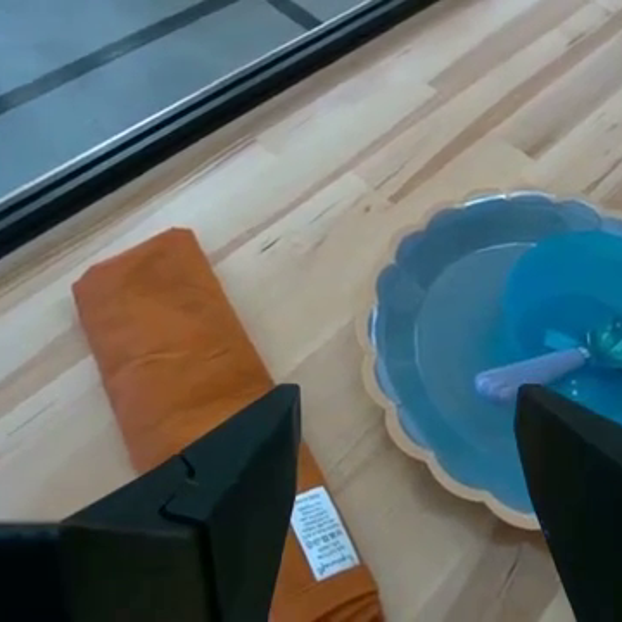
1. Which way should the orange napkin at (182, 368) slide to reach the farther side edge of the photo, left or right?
right
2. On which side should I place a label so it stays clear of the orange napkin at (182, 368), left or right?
right
